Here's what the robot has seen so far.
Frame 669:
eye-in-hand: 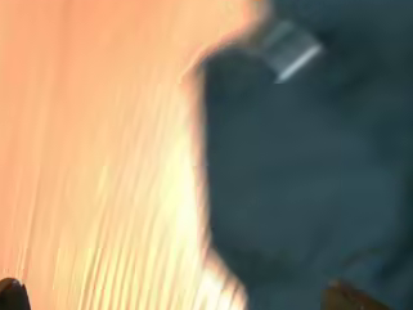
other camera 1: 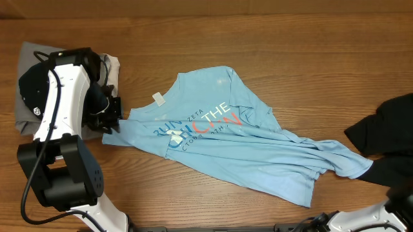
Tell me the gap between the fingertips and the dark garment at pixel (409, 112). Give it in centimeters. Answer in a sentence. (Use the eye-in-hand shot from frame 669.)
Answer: From the end effector fingertips to the dark garment at pixel (409, 112) it is 23 centimeters.
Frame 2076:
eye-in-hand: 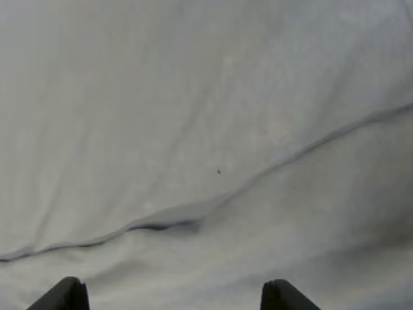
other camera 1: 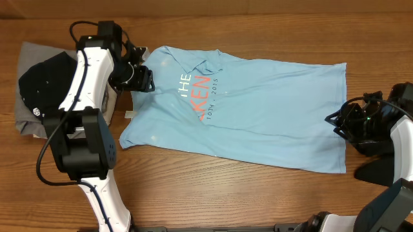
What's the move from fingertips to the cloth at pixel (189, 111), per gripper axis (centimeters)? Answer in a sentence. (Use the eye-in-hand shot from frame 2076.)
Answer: Expressed in the hand's own frame, the displacement to the cloth at pixel (189, 111) is 1 centimeter right, 0 centimeters up and 13 centimeters forward.
